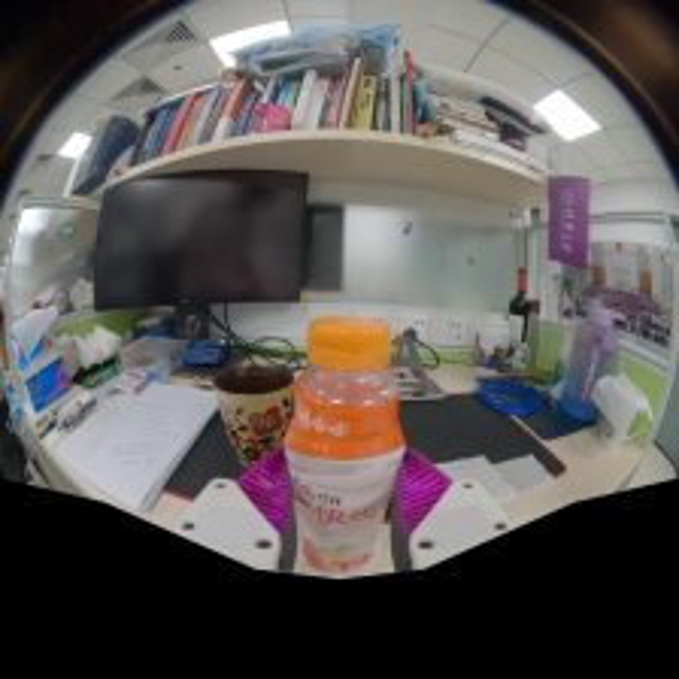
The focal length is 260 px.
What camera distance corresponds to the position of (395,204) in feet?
2.08

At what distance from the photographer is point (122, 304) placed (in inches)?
18.76

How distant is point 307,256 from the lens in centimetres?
66.7

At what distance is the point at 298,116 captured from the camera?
1.262 feet

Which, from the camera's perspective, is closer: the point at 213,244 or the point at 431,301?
the point at 213,244

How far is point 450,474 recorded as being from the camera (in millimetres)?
265

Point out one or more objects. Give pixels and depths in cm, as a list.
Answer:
- patterned paper cup (256, 407): 23.7 cm
- dark monitor (201, 237): 51.3 cm
- plastic bottle (344, 450): 9.5 cm
- desk (456, 431): 36.0 cm

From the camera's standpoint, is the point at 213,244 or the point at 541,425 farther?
the point at 213,244

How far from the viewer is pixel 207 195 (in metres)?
0.49

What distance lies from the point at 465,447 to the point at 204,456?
347 millimetres

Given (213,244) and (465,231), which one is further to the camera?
(465,231)

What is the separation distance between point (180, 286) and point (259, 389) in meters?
0.39

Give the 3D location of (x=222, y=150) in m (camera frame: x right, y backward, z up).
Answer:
(-0.233, -0.380, 0.370)

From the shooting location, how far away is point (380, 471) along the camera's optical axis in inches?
3.88

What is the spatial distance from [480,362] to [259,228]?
2.099 feet

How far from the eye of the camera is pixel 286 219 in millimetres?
562

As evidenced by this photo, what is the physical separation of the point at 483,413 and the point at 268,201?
0.63 meters

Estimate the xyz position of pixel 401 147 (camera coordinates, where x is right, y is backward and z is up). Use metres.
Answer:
(0.113, -0.390, 0.358)
